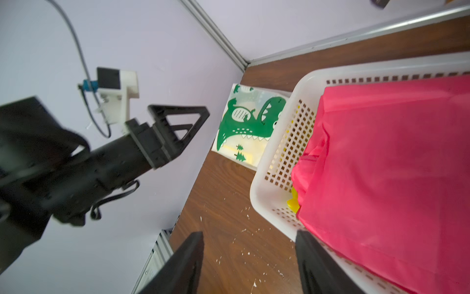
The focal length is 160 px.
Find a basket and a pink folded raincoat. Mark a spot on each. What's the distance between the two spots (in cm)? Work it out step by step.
Basket: pixel (262, 195), depth ≈ 30.3 cm
Pink folded raincoat: pixel (393, 153), depth ≈ 20.0 cm
Difference across the image ≈ 16.5 cm
Depth difference = 30.3 - 20.0 = 10.3 cm
Distance = √(difference across the image² + depth difference²) = √(16.5² + 10.3²) = 19.5 cm
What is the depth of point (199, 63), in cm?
64.1
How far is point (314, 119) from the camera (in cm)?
35.7
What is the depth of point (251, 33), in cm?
55.9
